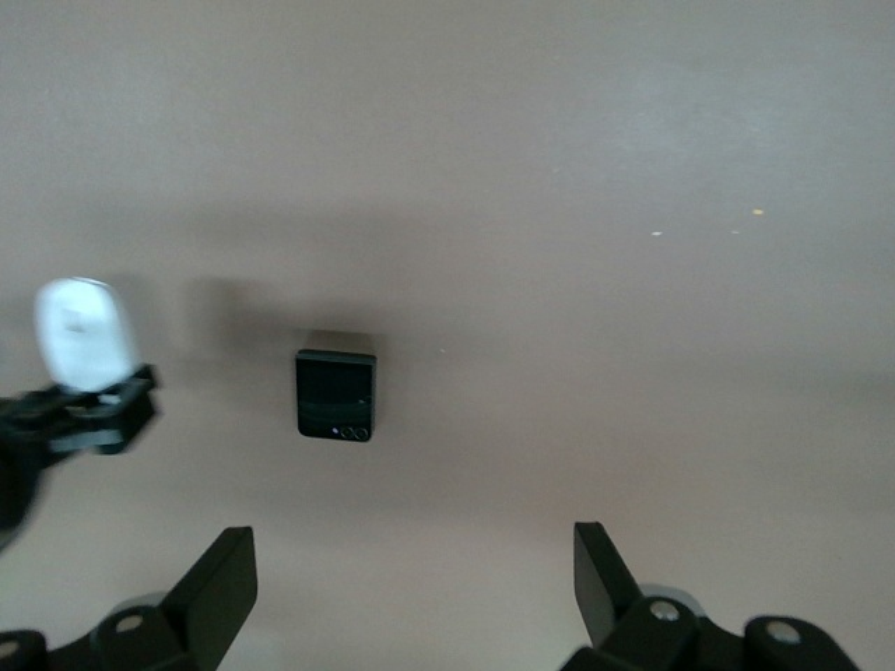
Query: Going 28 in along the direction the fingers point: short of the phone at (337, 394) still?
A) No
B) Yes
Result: A
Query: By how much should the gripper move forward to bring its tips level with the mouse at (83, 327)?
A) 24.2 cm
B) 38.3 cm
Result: A
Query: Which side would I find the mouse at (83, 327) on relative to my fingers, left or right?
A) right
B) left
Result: B
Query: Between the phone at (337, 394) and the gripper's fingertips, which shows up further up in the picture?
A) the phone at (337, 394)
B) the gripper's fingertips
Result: A
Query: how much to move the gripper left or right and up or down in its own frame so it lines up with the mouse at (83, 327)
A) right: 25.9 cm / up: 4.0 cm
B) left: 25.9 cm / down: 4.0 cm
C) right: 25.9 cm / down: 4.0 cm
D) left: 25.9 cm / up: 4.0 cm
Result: D
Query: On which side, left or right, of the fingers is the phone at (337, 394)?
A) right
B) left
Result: B
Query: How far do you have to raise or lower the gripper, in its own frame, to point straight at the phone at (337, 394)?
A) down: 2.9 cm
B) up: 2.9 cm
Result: A
